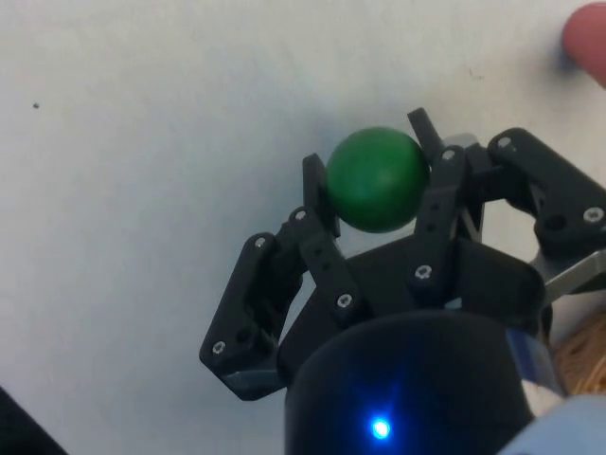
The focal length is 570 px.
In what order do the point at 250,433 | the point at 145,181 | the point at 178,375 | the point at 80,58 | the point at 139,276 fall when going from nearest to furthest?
the point at 80,58
the point at 145,181
the point at 139,276
the point at 178,375
the point at 250,433

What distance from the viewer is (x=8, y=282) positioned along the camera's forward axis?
0.388 meters

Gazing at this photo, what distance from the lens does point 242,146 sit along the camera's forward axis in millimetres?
324

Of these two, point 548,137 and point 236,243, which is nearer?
point 548,137

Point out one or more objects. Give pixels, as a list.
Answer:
- ball [376, 179]

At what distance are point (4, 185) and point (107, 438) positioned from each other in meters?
0.233

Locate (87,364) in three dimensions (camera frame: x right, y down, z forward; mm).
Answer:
(-160, 93, 427)

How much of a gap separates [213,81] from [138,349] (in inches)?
8.26

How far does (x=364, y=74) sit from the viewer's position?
29.7 cm

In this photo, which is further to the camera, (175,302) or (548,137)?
(175,302)

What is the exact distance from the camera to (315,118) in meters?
0.312

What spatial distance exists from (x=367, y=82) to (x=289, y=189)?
0.076 meters

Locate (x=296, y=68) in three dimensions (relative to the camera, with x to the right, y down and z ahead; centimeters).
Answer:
(-0.4, -8.7, 29.8)

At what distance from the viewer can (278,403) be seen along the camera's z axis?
0.440 meters

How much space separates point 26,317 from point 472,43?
33.6 centimetres

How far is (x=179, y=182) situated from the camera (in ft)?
1.112

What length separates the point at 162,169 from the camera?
13.18 inches

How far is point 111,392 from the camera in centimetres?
44.3
